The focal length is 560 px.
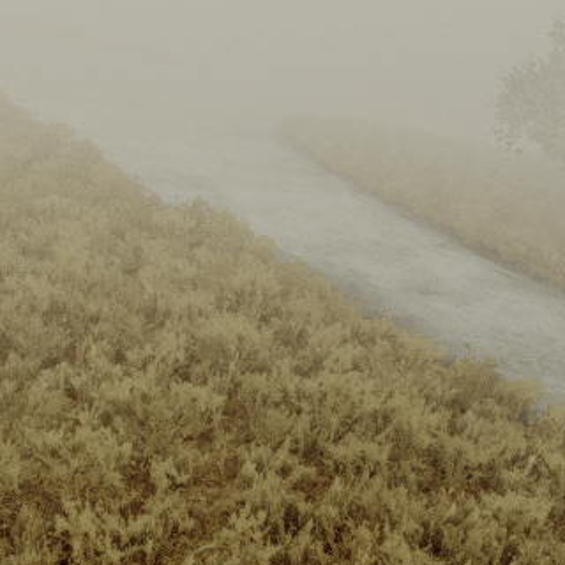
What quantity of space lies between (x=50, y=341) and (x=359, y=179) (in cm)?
1405

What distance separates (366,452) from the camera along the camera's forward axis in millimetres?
4413

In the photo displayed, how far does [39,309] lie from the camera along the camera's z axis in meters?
5.89

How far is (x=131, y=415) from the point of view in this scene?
4940 millimetres

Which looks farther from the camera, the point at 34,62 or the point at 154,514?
the point at 34,62

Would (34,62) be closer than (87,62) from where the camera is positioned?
Yes

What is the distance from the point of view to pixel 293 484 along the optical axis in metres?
4.62

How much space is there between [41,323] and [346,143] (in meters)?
19.2

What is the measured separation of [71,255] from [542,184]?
73.8 feet

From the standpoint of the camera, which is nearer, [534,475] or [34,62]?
[534,475]

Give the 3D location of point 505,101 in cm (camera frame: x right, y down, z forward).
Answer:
(925, -739, 2308)

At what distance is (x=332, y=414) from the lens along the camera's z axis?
17.5 ft

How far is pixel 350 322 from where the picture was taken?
281 inches

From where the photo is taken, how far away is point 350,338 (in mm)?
7065

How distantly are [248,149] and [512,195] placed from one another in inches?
372

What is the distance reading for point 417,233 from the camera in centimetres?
1363

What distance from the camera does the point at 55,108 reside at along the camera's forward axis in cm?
2067

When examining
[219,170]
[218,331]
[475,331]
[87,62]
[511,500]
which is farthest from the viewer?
[87,62]

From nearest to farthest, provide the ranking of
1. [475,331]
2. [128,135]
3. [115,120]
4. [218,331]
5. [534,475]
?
[534,475] → [218,331] → [475,331] → [128,135] → [115,120]
